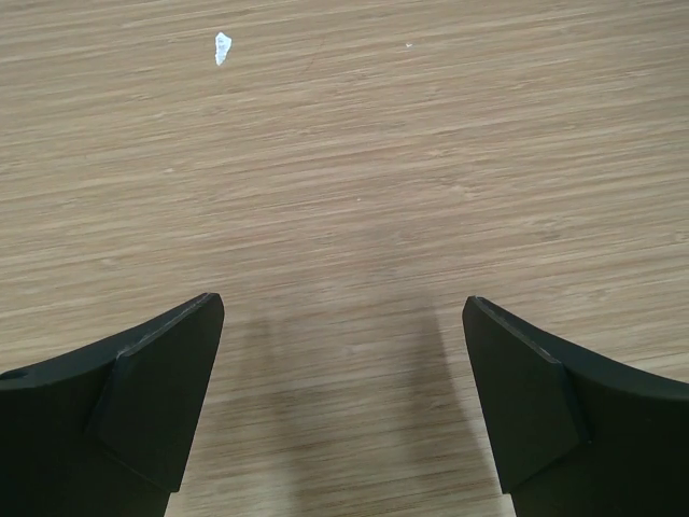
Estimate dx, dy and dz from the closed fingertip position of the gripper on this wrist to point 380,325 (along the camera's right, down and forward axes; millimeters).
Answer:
(18, 12, 37)

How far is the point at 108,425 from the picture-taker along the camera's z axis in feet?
0.268

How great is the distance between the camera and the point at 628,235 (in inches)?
7.82

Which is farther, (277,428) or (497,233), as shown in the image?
(497,233)

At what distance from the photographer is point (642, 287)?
188 mm

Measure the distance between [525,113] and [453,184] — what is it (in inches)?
2.52

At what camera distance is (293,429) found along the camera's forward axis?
0.170m

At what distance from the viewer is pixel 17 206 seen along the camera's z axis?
8.67 inches

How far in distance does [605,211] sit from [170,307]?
21.3 centimetres

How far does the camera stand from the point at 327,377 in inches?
7.00

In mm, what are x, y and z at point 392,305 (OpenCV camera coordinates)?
(21, 21, 190)

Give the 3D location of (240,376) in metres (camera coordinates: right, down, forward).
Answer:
(-0.045, 0.050, 0.179)

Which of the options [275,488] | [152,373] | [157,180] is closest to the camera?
[152,373]

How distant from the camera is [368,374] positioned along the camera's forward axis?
0.583ft

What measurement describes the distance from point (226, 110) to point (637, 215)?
0.224 metres

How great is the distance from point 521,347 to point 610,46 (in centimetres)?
24.0

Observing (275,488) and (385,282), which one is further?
(385,282)

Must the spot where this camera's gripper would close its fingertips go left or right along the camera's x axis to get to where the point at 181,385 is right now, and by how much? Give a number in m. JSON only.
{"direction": "left", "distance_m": 0.043}

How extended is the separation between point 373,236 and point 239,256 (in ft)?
0.213

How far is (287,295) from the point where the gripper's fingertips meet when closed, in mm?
50

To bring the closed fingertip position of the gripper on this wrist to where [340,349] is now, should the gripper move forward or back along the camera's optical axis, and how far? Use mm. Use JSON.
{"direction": "forward", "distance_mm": 33}

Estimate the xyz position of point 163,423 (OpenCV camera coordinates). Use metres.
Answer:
(-0.047, 0.042, 0.106)

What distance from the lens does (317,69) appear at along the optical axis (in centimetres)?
25.2

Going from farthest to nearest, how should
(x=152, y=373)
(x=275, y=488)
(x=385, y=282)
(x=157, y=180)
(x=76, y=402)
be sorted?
(x=157, y=180), (x=385, y=282), (x=275, y=488), (x=152, y=373), (x=76, y=402)

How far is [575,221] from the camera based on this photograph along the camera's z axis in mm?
203

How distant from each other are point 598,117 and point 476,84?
0.068 meters

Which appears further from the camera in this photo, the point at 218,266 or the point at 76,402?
the point at 218,266
